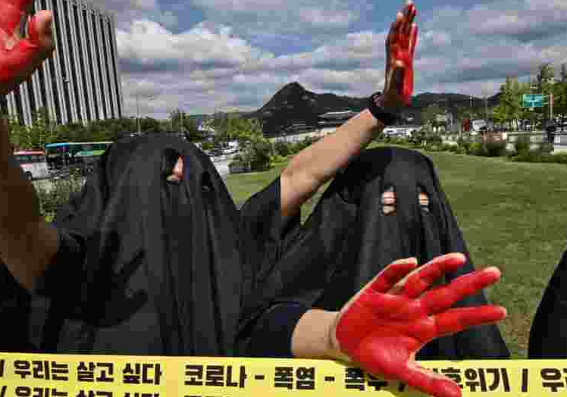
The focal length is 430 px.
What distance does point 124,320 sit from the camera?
170 centimetres

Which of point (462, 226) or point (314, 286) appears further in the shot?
point (462, 226)

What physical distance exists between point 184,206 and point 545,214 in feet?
32.8

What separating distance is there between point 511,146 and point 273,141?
27178mm

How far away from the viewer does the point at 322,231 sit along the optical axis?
2133 mm

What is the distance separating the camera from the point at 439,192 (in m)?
2.06

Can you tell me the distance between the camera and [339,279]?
1.97 metres

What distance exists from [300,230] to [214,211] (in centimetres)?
55

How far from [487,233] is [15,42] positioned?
889cm

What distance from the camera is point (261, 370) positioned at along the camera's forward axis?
1494 mm

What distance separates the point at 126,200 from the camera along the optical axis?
1.82m

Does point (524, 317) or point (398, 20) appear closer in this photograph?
point (398, 20)

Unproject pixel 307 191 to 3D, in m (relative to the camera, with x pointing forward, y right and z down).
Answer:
(2.35, 0.13, -0.04)

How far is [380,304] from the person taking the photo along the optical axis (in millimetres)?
1224

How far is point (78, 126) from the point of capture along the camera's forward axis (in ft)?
211

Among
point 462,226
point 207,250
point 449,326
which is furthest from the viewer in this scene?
point 462,226

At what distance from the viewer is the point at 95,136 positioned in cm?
6208

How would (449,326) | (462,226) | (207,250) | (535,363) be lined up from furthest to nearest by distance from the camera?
1. (462,226)
2. (207,250)
3. (535,363)
4. (449,326)

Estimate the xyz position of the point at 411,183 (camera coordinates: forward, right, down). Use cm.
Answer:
(197, 57, -7)

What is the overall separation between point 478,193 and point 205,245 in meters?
13.0

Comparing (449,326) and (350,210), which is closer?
(449,326)

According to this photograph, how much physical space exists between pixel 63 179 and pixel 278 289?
939cm

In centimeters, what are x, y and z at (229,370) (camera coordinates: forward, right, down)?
(150, -19, 59)
